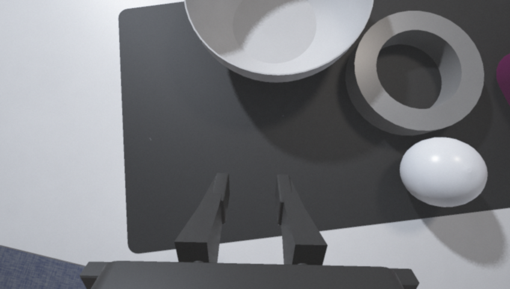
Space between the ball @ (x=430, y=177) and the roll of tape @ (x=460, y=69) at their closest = 0.8 cm
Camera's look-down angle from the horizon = 81°
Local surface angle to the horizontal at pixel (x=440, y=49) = 90°
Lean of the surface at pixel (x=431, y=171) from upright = 41°
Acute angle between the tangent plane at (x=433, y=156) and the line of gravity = 41°
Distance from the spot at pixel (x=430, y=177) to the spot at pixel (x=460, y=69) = 11.3 cm
